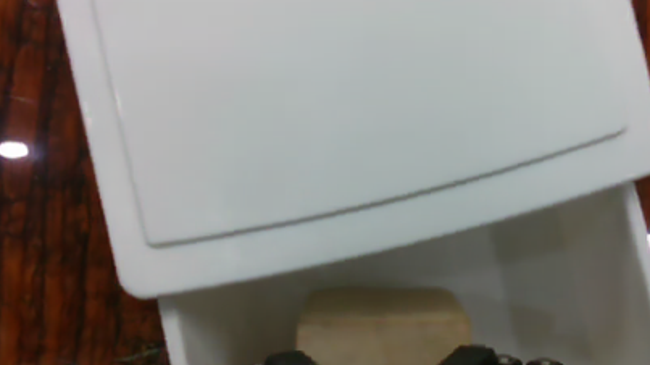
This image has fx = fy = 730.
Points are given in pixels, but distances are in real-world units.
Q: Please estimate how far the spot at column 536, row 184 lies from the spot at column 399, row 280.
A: Just about 109 millimeters.
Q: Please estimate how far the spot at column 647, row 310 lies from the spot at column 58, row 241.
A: Just about 318 millimeters.
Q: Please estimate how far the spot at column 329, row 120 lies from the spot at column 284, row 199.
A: Just about 26 millimeters.
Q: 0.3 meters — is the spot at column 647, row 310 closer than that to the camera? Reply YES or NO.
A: YES
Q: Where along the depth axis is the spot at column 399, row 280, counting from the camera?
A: It's roughly 304 millimeters from the lens.
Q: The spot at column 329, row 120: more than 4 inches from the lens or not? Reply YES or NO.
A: YES
